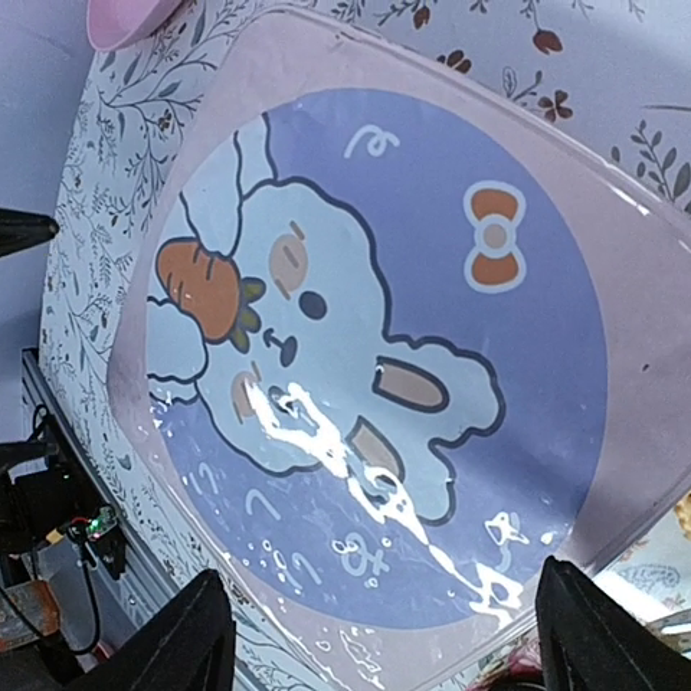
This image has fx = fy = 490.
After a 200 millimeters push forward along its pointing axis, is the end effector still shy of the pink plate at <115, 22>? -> Yes
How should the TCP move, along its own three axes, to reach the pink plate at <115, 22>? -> 0.220 meters left, 0.198 meters up, 0.332 meters forward
